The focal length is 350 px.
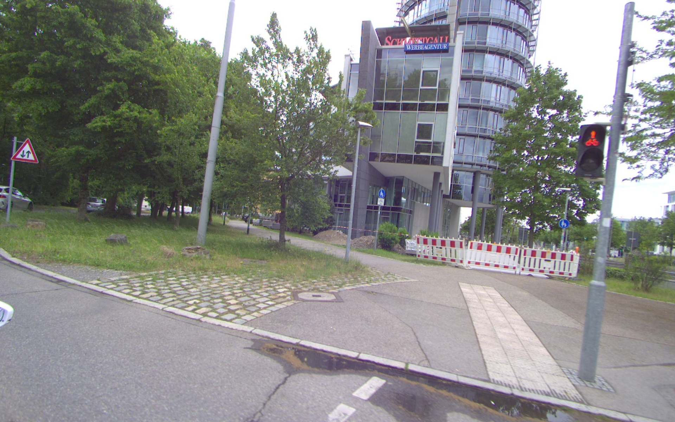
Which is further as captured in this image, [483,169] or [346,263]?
[483,169]

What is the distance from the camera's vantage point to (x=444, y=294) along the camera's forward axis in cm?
721

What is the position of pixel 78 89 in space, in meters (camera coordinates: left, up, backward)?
(9.75, 4.72, -13.00)

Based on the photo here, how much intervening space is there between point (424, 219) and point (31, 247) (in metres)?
35.7

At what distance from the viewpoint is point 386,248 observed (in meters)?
17.4

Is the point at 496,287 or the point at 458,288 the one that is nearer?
the point at 458,288

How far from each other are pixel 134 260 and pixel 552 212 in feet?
69.7

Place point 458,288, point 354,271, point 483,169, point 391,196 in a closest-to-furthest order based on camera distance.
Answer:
point 458,288, point 354,271, point 391,196, point 483,169

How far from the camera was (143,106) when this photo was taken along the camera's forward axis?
1393 cm

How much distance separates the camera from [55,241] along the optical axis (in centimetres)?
831

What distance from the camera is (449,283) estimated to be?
878 cm

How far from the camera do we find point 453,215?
5424 cm

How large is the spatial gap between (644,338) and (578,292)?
477 cm

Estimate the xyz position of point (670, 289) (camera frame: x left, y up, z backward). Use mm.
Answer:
(-11974, -2418, -12535)

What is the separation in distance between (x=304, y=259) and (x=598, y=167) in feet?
24.7

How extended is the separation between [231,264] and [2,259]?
4333 millimetres

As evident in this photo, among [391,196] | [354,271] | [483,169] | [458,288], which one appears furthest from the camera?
[483,169]

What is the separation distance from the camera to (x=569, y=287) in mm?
11029

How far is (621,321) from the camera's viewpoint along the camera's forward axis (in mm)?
6691

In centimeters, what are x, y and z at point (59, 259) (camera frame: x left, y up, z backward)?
(567, -75, -702)

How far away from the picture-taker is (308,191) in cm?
1130

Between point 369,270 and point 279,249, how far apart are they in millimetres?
3457

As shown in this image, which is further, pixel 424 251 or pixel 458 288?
pixel 424 251
